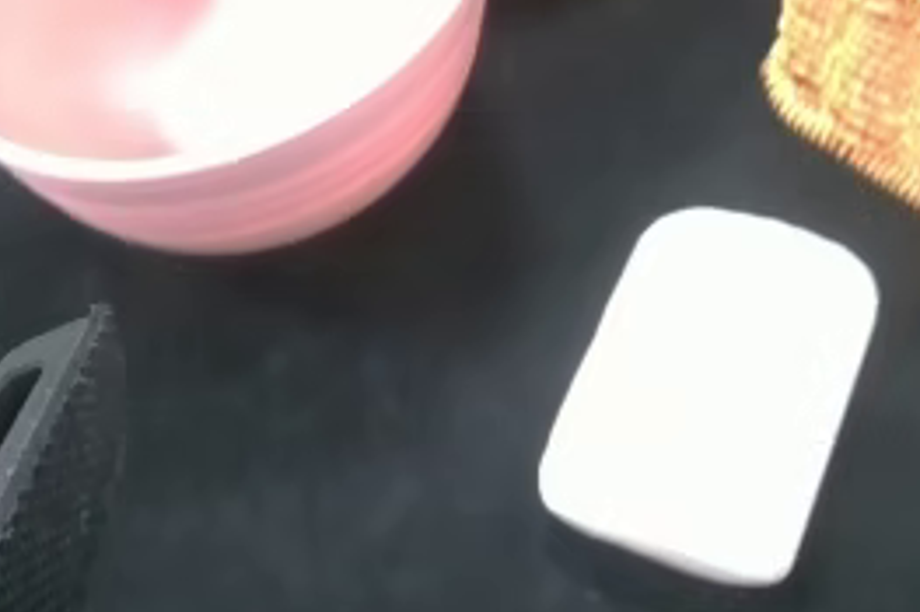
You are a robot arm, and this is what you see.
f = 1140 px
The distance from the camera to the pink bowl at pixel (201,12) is 35 cm.
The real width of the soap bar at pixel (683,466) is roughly 6 cm.
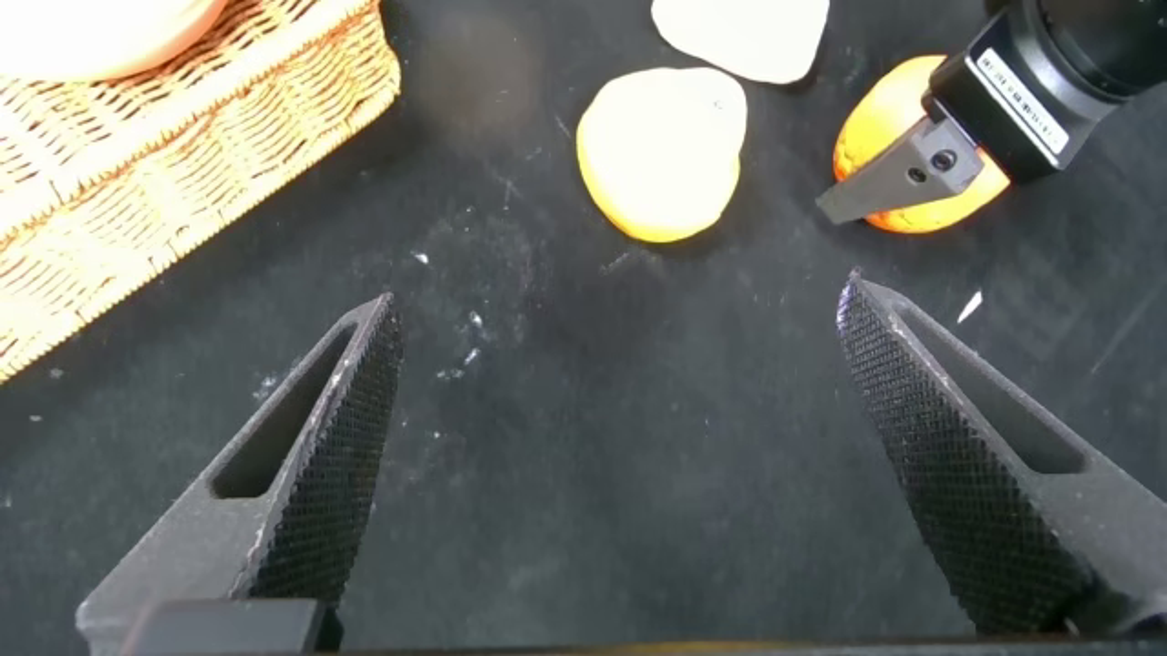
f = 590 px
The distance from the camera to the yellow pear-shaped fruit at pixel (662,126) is 24 cm.
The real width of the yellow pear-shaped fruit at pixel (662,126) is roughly 7 cm.
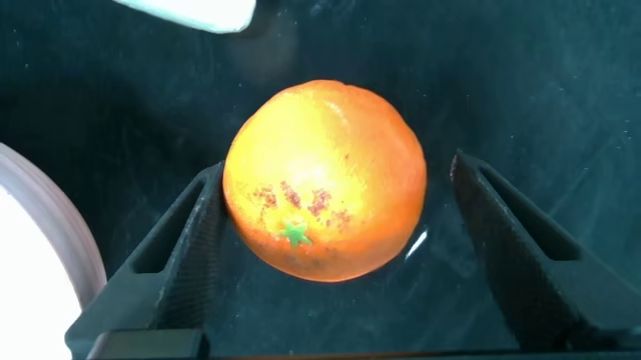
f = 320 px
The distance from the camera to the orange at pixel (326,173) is 8 cm.
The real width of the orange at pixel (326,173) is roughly 6 cm.
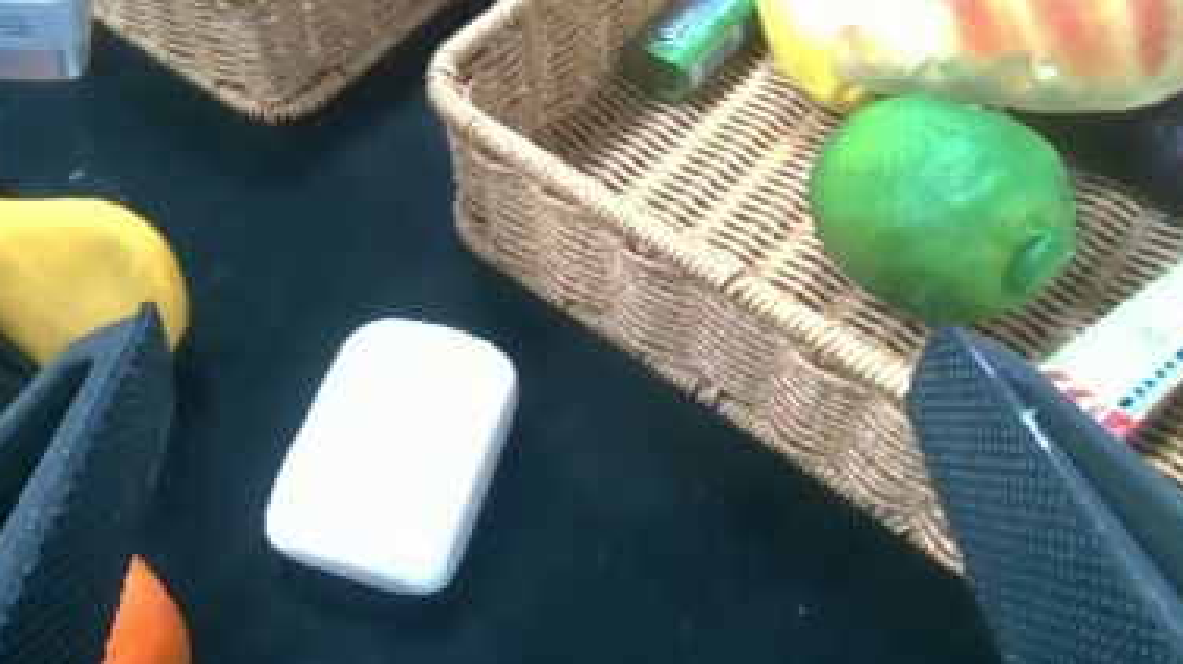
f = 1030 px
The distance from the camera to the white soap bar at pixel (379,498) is 31 cm.
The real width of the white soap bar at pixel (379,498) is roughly 6 cm.
